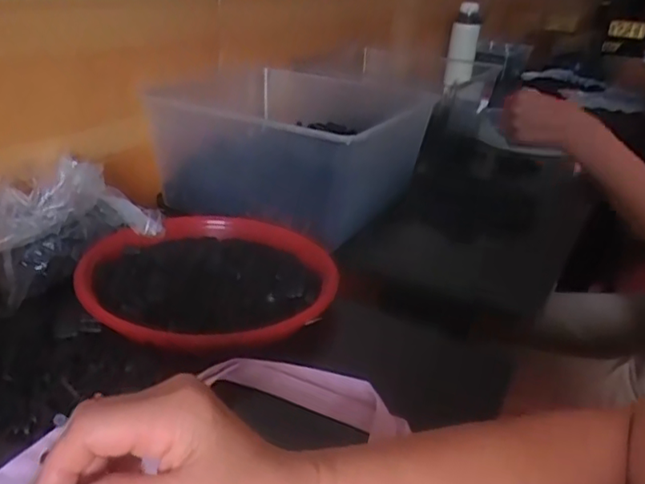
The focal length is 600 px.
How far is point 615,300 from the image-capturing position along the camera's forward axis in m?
1.082

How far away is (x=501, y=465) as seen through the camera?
328 millimetres

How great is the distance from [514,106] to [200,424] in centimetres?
70.5

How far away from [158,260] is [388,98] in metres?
0.413

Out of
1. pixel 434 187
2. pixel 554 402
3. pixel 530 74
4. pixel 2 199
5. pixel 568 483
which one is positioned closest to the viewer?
pixel 568 483

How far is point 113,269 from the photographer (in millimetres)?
578

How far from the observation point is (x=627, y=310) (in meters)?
1.040

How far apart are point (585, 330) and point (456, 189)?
33.4 cm

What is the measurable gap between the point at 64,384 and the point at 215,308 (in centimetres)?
12.8

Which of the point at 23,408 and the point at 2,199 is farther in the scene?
the point at 2,199

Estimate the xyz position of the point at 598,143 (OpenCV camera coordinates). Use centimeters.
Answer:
(35.5, -12.6, 79.9)

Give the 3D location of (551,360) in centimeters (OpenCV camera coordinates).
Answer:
(32.8, 17.0, 88.8)

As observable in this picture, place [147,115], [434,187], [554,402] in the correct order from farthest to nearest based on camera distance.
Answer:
1. [434,187]
2. [554,402]
3. [147,115]

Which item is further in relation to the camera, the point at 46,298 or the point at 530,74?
the point at 530,74

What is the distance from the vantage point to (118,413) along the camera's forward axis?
26.0 centimetres

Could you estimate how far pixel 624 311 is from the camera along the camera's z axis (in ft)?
3.408

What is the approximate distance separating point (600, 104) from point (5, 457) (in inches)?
63.02

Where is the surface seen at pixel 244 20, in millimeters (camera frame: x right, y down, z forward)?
(-162, -459, 1234)

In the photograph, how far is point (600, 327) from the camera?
100.8 centimetres

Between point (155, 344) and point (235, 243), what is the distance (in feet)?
0.648

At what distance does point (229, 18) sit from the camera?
124.6 centimetres

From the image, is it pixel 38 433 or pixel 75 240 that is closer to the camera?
pixel 38 433

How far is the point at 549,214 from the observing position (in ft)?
3.102
